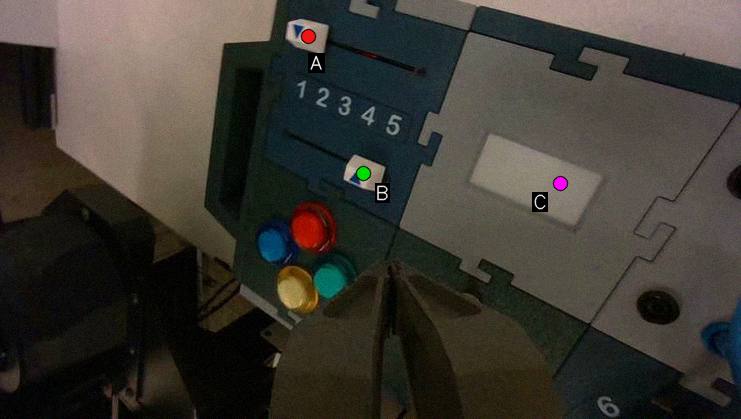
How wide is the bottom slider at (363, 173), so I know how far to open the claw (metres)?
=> Roughly 0.020 meters
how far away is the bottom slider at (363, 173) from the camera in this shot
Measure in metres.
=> Roughly 0.183 meters
